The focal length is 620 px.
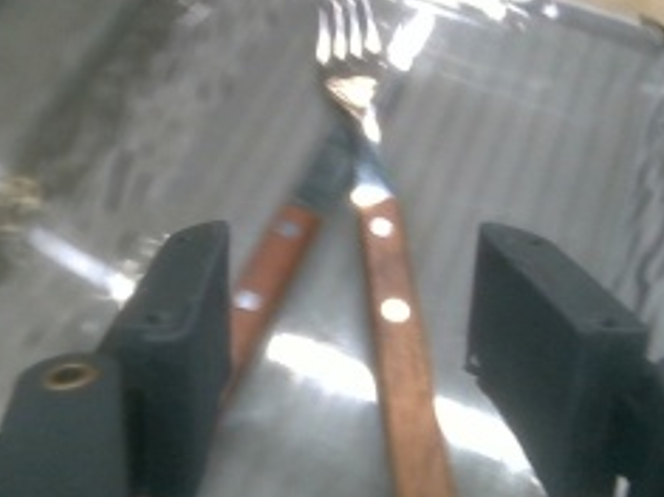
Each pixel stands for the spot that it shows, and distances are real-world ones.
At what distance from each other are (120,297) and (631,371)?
16.1cm

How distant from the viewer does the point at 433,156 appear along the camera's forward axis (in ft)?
0.738

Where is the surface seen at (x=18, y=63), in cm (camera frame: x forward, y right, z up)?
(16.3, -8.7, 5.1)

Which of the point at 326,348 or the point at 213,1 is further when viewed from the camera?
the point at 213,1

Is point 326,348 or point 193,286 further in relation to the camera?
point 326,348

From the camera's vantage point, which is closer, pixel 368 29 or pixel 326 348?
pixel 326 348

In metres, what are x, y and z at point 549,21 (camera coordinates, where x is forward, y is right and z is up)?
(0.255, 0.089, 0.094)

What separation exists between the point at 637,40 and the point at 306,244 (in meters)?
0.163

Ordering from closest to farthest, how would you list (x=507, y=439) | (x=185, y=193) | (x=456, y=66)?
(x=507, y=439)
(x=185, y=193)
(x=456, y=66)

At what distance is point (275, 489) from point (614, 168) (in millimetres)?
162

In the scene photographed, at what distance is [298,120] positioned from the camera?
22.8cm

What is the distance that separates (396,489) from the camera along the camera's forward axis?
0.175 meters

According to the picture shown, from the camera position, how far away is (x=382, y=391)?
187 millimetres

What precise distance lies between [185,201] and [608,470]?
0.540ft

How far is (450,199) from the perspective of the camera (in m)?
0.218

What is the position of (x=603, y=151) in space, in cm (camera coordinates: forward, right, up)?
(23.0, 9.9, 3.6)

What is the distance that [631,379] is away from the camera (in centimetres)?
7.3

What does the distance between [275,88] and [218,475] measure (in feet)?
0.455

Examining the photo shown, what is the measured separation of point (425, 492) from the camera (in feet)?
0.571

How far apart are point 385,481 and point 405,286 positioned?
0.194 feet

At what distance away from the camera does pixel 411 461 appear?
177 millimetres

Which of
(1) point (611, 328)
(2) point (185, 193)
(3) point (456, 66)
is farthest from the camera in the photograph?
(3) point (456, 66)

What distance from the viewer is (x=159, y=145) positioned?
221 millimetres
